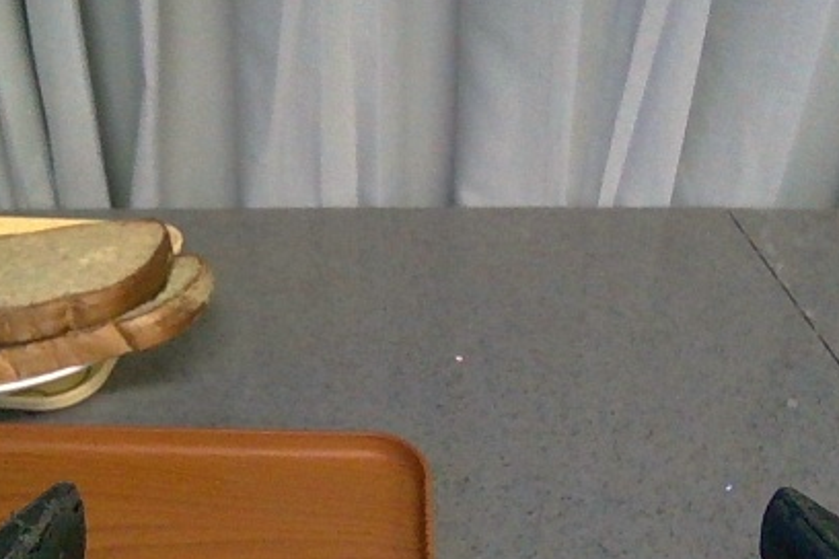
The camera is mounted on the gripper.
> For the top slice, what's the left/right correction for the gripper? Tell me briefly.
From here, 189 millimetres left.
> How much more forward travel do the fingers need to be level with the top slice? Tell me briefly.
Close to 340 millimetres.
